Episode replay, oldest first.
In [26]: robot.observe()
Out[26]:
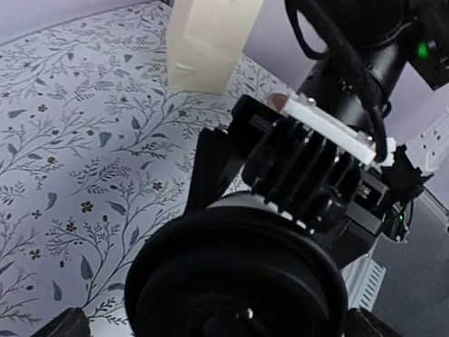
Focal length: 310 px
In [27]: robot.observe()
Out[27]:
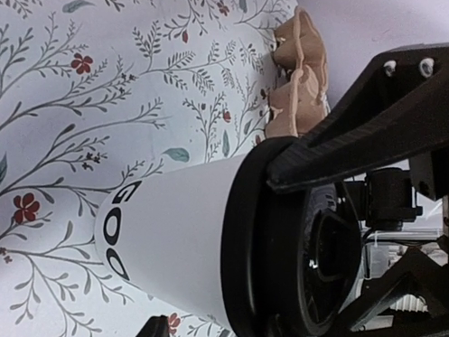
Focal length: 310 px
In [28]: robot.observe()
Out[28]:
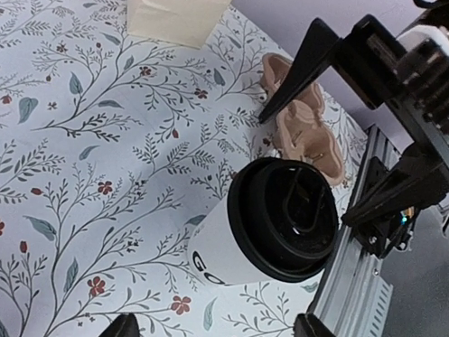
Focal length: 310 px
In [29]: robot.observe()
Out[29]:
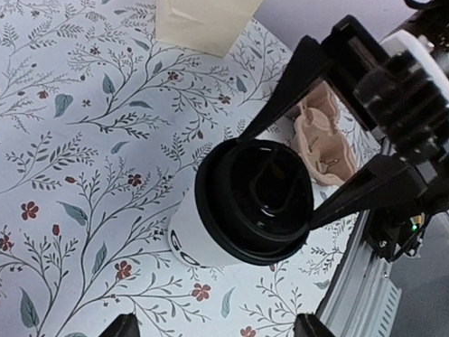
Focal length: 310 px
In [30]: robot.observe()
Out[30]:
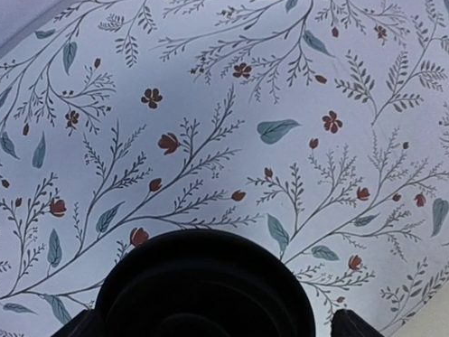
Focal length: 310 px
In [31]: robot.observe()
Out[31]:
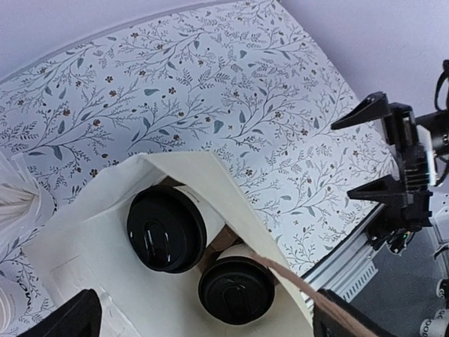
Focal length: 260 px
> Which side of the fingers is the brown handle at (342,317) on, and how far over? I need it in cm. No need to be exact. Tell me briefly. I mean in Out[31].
Around 5 cm right.
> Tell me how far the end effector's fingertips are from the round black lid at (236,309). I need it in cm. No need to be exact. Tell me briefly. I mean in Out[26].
About 1 cm straight-line.
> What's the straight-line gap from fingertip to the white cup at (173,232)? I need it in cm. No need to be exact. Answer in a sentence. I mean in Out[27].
It's 4 cm.
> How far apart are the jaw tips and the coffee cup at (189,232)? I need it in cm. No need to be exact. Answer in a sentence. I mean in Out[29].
The coffee cup at (189,232) is 12 cm away.
